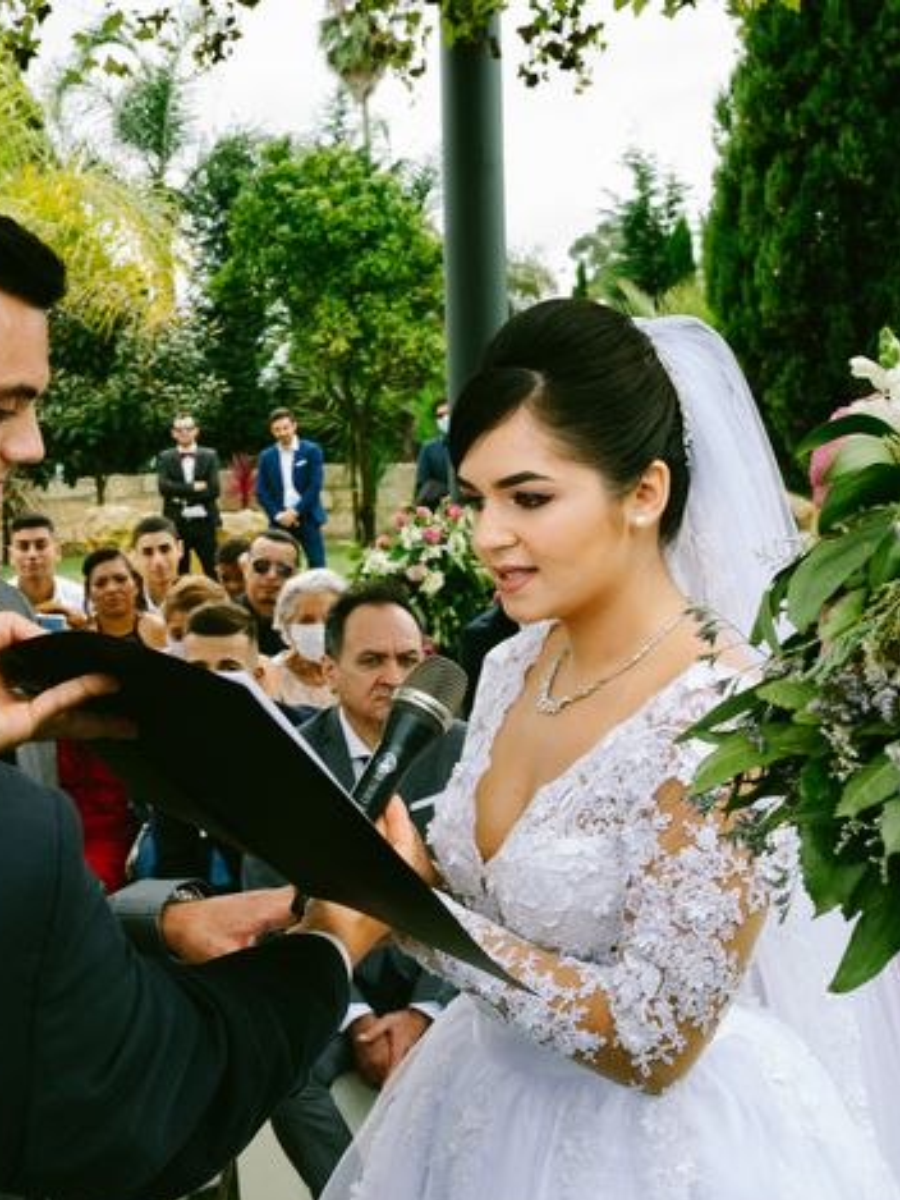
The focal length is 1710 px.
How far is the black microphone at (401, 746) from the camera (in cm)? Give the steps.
Opposite edges: (459, 665), (353, 798)
True size parallel to the image plane ~ 22.5 cm
Size in pixels = sqrt((459 - 353)**2 + (798 - 665)**2) = 170 px
Depth = focal length * true size / size in pixels = 1710 * 22.5 / 170 = 226.3 cm
